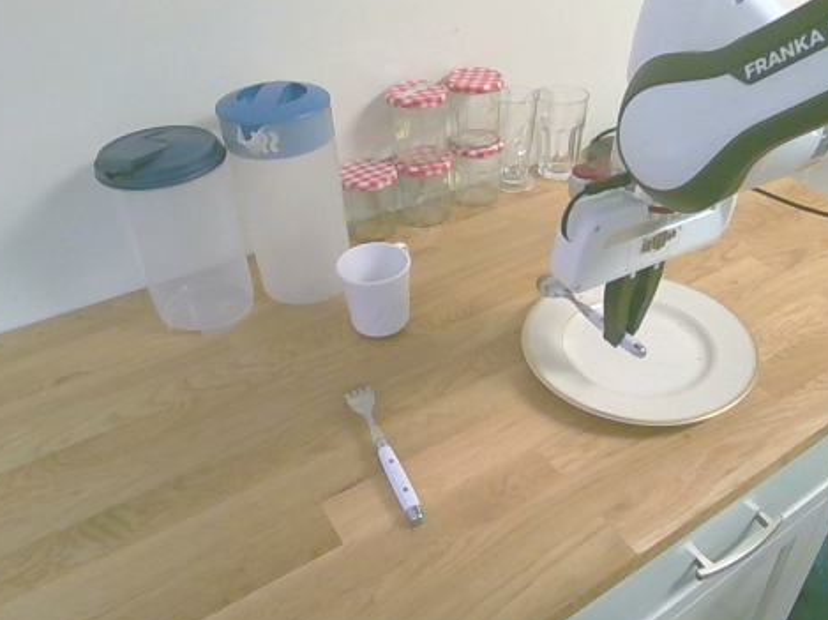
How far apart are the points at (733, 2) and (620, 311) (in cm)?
29.0
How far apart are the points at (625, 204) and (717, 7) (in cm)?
15.8
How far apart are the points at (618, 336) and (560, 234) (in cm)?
15.9
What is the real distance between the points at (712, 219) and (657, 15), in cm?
21.7
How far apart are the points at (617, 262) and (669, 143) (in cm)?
19.3
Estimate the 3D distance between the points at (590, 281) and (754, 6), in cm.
23.9
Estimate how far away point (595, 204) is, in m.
0.565
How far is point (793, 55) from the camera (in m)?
0.359
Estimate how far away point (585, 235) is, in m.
0.559
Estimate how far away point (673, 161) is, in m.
0.421
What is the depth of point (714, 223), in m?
0.656
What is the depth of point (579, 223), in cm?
56.1
